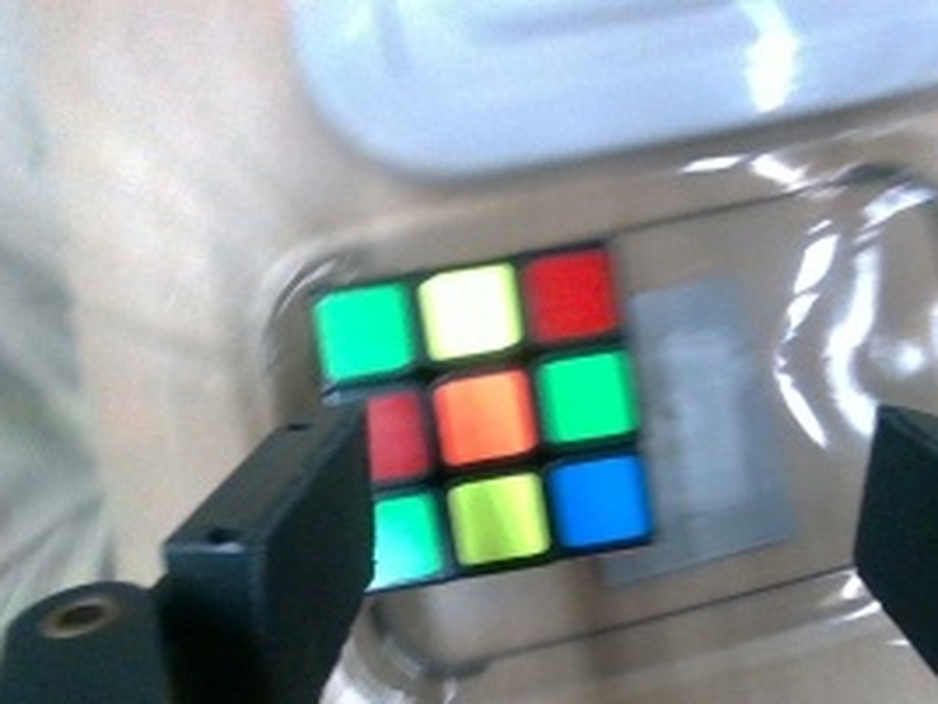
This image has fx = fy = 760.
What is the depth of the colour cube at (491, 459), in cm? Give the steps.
Physical size ≈ 5.6 cm
Opposite edges: (458, 266), (511, 570)
Apparent size = √((511 - 458)² + (570 - 266)²) = 309 px
Distance from the camera = focal length · physical size / apparent size = 760 · 5.6 / 309 = 13.8 cm
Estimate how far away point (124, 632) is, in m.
0.065
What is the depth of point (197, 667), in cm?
7.1
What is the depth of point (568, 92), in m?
0.199
